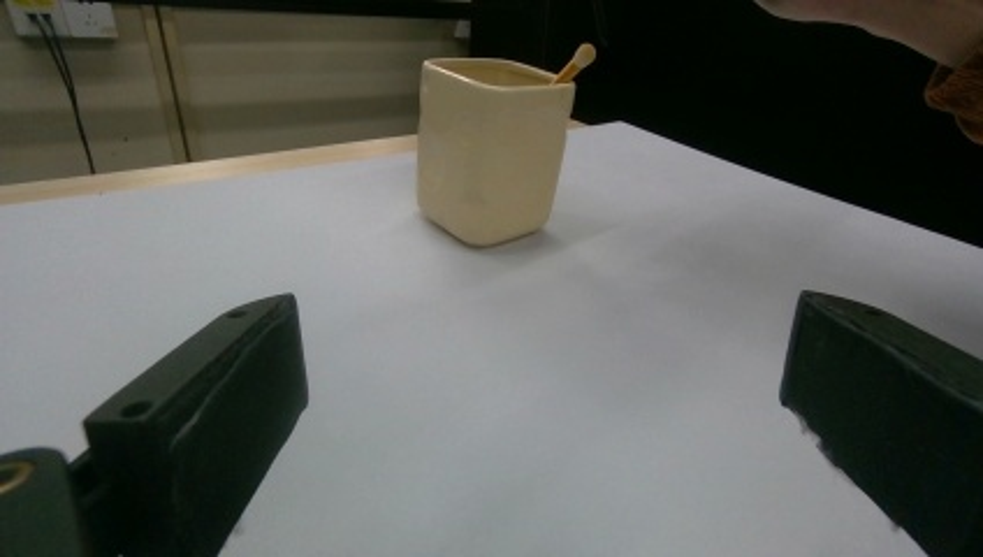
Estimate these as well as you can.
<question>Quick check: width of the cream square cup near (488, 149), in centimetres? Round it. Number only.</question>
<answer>10</answer>
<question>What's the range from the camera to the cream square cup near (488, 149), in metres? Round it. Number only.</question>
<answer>0.31</answer>
